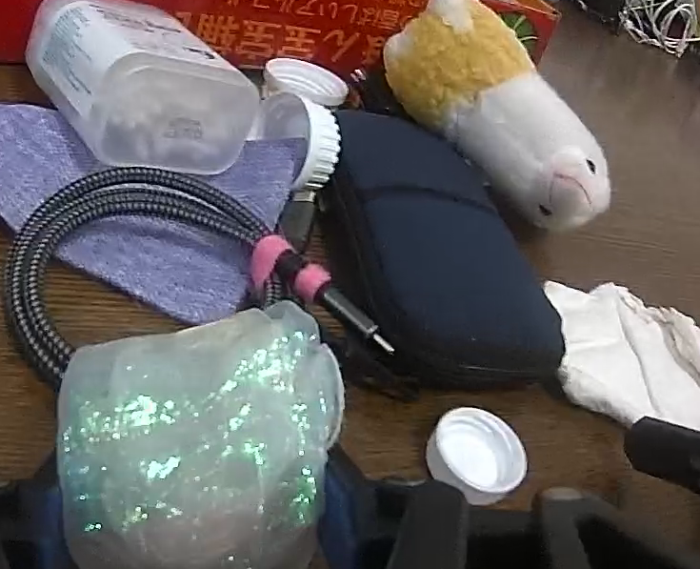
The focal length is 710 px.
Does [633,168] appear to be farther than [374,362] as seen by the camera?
Yes

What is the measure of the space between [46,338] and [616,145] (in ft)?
1.392

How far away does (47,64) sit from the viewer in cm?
24.2

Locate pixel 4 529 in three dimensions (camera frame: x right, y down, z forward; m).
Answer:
(-0.047, 0.035, 0.087)

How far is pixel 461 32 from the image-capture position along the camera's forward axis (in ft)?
0.929

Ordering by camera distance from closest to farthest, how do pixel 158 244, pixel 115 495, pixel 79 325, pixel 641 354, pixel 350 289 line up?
pixel 115 495 < pixel 79 325 < pixel 158 244 < pixel 350 289 < pixel 641 354

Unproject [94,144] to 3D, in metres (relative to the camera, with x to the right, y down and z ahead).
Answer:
(-0.085, -0.048, 0.225)

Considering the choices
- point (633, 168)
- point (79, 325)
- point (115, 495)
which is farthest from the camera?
point (633, 168)

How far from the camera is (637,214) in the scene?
0.399m

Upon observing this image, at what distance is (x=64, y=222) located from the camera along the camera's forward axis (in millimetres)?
206

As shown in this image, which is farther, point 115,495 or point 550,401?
point 550,401

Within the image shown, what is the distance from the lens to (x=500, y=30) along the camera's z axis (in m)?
0.290

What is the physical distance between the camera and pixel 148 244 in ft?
0.736

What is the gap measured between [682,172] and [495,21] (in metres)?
0.279

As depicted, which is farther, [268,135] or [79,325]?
[268,135]

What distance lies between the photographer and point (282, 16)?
1.077ft

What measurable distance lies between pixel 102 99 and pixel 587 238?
0.243 meters

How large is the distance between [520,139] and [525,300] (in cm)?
8.2

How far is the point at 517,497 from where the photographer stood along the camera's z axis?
20.6cm

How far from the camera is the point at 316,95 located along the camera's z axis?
1.052ft

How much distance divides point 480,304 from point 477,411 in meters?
0.036

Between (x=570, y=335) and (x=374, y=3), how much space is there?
0.192 meters

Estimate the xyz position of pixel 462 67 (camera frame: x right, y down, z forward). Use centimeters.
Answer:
(4.9, -8.9, 28.4)
